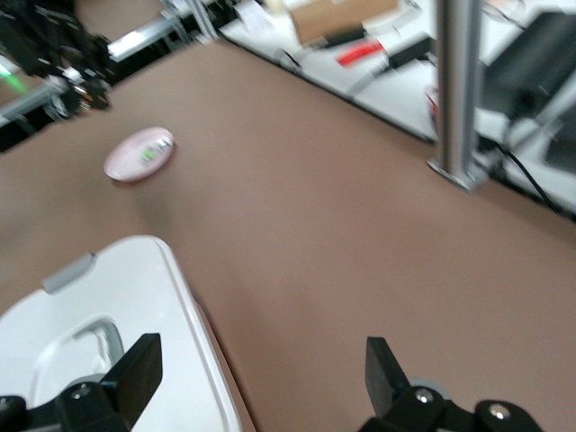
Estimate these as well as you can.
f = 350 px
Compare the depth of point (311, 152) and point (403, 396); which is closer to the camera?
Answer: Pretty sure it's point (403, 396).
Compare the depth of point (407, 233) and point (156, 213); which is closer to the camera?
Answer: Pretty sure it's point (407, 233).
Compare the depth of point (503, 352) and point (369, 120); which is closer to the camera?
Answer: Pretty sure it's point (503, 352).
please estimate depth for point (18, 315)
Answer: It's 42 centimetres away.
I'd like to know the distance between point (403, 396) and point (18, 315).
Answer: It's about 49 centimetres.
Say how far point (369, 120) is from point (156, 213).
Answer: Looks like 47 centimetres.
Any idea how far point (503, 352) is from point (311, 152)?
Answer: Best guess: 46 centimetres.
